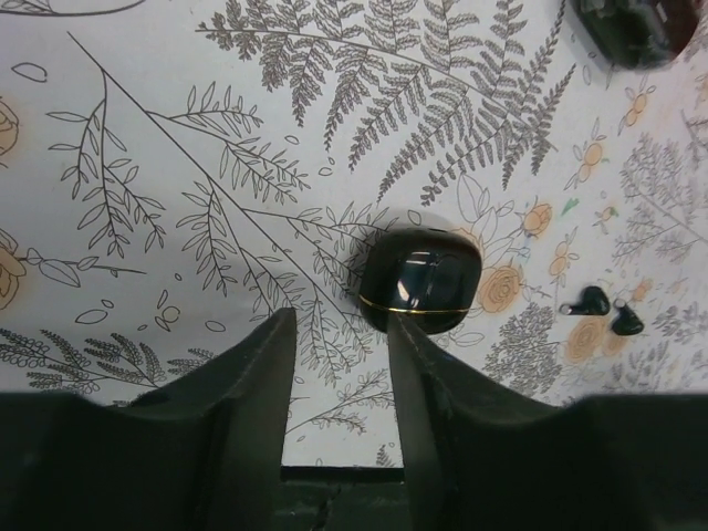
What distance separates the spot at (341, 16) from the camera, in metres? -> It's about 0.137 m away.
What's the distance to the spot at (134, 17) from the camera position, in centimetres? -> 11.3 cm, roughly.
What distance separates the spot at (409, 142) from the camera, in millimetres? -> I'd say 166 mm.
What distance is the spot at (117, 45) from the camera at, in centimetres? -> Somewhere near 11.4 cm.
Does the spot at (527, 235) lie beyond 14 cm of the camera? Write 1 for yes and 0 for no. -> 1
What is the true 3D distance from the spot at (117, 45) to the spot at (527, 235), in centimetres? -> Just about 18.9 cm.
